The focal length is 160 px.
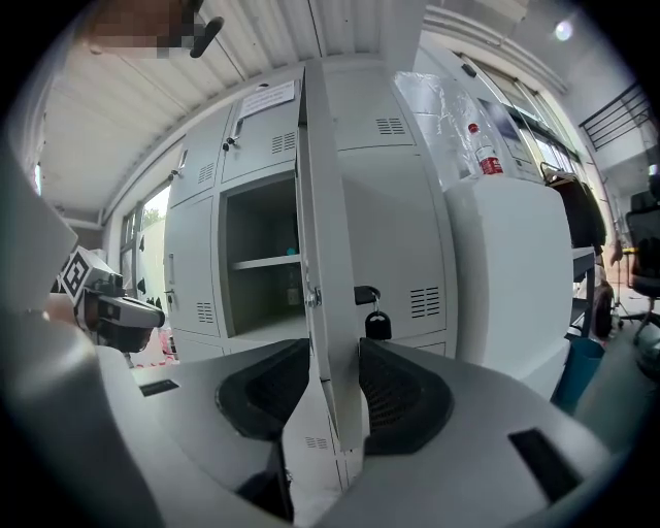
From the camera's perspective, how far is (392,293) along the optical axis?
0.998 feet

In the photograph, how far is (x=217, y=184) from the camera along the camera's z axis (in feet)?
1.268

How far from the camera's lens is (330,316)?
100 mm

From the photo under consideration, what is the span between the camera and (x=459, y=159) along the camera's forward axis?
13.87 inches

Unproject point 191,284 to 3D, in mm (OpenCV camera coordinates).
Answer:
(-433, 66, 388)

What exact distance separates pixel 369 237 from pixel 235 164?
443 millimetres

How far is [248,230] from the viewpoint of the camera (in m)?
0.499

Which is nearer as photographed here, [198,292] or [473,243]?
[473,243]

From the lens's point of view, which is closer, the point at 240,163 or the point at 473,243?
the point at 473,243

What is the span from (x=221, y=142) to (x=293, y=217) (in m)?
0.398

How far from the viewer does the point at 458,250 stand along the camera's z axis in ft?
0.982

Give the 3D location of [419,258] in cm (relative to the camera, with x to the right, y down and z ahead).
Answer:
(18.5, -1.0, 30.1)

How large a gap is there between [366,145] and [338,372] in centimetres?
44.0

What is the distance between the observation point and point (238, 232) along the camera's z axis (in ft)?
1.482

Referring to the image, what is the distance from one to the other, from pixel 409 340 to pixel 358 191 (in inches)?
13.53

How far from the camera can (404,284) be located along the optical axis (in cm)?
30.2

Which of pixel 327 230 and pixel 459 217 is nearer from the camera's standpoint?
pixel 327 230

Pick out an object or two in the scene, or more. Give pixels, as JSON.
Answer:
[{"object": "white cabinet", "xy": [510, 277]}, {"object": "black padlock", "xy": [378, 326]}]
